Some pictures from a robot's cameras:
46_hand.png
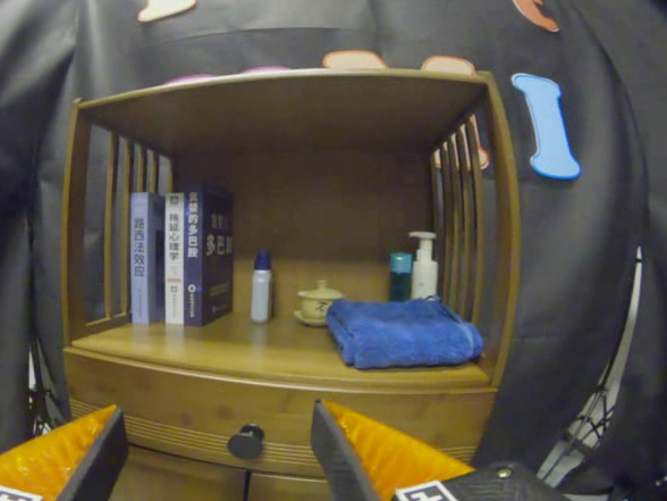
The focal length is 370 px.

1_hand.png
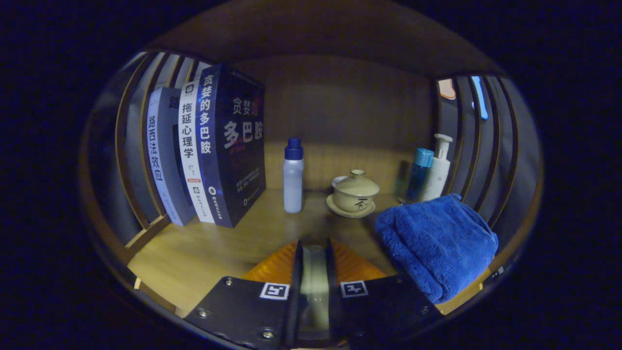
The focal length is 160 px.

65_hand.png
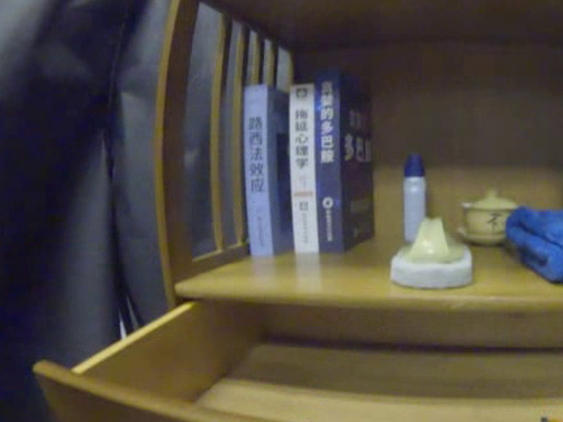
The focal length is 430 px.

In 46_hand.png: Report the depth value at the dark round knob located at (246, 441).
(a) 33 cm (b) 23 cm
a
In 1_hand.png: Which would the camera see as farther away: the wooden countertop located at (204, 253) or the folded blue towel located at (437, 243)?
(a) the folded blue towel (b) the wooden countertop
b
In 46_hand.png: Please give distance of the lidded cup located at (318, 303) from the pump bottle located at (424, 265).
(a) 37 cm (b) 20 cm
b
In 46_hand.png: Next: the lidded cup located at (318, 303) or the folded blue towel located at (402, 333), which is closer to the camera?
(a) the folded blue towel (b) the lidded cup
a
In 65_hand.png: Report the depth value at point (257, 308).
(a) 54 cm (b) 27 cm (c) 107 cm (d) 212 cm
a
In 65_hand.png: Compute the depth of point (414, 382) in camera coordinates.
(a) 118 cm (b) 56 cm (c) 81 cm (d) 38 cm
d
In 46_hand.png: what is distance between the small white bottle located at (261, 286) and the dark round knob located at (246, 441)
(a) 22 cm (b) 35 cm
b
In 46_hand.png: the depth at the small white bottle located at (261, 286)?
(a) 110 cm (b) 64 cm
b
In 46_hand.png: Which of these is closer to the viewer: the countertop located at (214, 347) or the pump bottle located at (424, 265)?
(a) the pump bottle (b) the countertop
b
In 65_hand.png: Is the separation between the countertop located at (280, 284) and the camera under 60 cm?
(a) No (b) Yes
b
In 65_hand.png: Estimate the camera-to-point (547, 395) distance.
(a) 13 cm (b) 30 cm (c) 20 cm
b
